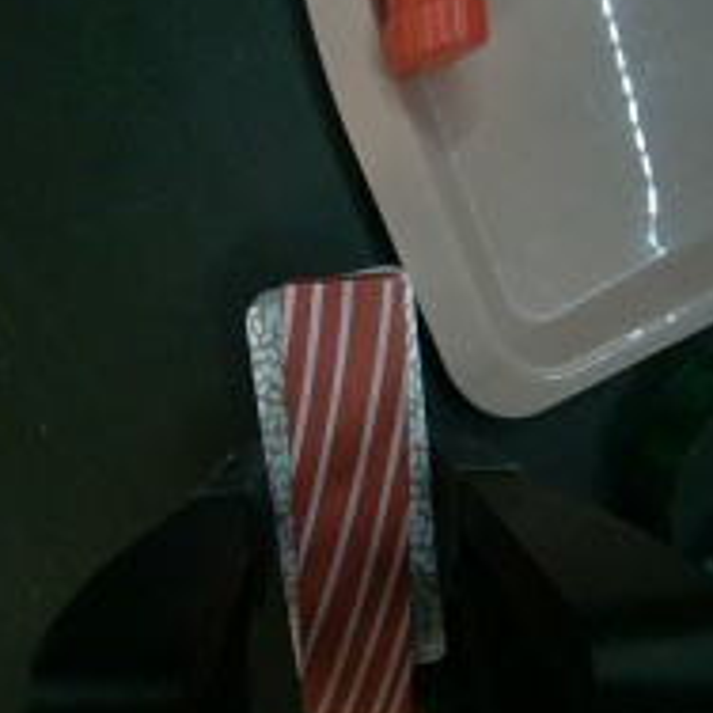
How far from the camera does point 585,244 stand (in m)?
0.148

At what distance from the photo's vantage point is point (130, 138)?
0.440ft

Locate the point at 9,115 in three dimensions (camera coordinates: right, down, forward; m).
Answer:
(-0.079, -0.041, 0.132)

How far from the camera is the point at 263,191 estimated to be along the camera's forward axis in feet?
0.450

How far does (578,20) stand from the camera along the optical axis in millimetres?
142

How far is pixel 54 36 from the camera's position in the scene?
131mm

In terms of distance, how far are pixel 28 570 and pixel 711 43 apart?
0.623 ft

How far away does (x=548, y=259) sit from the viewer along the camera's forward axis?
147mm

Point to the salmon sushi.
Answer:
[347, 555]

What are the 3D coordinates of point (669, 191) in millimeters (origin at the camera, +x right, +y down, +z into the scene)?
(75, -29, 147)

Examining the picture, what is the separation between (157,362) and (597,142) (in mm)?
111

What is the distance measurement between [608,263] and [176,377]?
10.6 centimetres

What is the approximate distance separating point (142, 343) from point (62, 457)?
0.097ft

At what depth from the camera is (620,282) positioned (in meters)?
0.150

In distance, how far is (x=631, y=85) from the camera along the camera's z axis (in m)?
0.144

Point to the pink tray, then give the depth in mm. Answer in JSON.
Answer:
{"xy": [650, 214], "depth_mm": 148}
